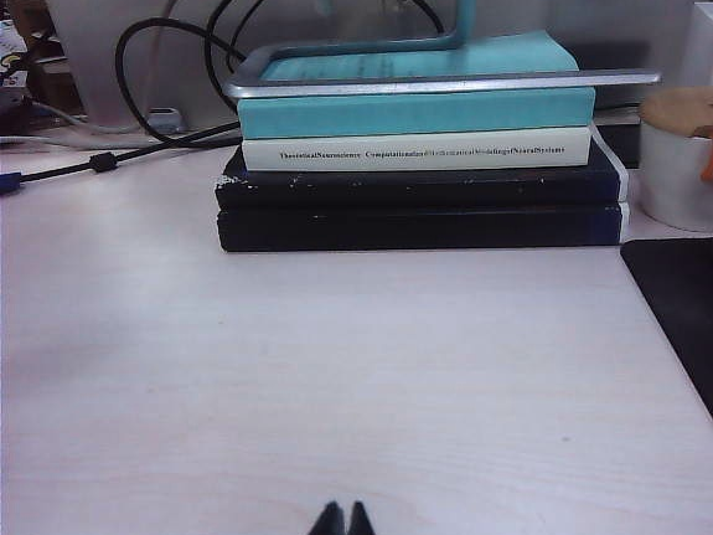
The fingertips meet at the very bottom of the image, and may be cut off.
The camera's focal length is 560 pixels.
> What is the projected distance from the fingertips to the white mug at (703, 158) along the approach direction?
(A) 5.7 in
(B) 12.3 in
B
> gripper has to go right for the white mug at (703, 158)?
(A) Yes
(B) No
A
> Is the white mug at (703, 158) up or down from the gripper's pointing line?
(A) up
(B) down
B
